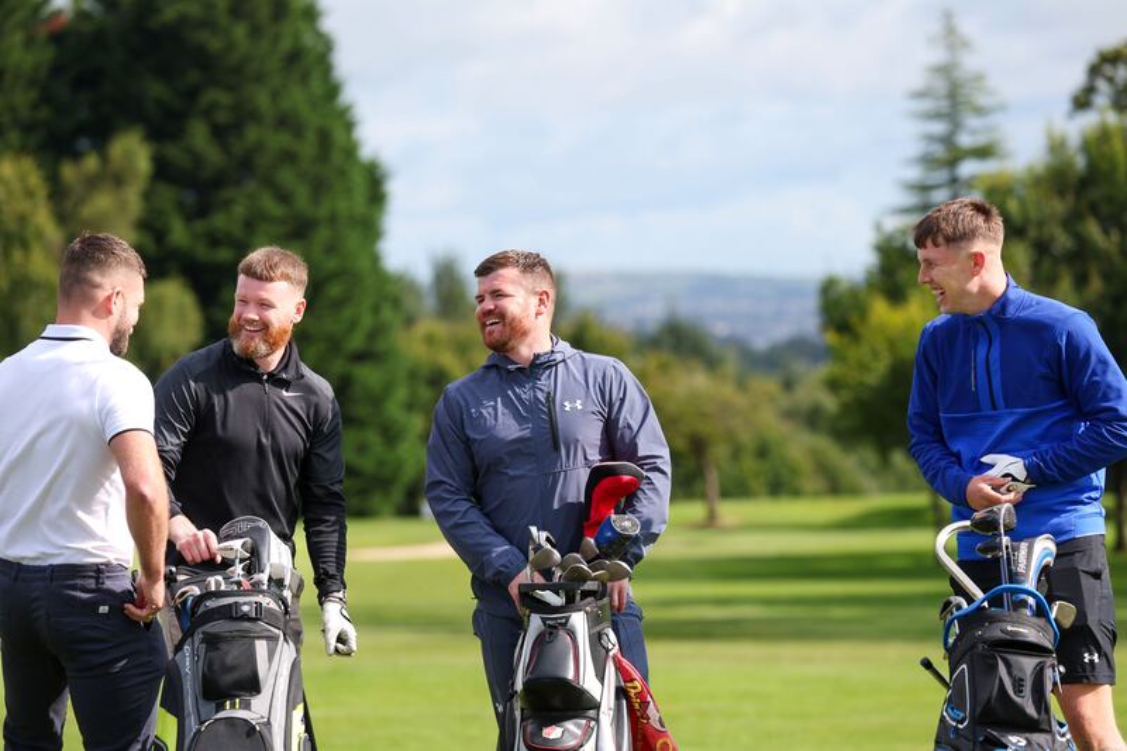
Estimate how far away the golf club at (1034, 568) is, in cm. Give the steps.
Endpoints: (1041, 534), (1041, 594)
Real size ≈ 20.1 cm
Apparent size = 594 - 534 = 60 px
Focal length ≈ 3360 px
Depth = focal length × real size / apparent size = 3360 × 20.1 / 60 = 1125.6 cm
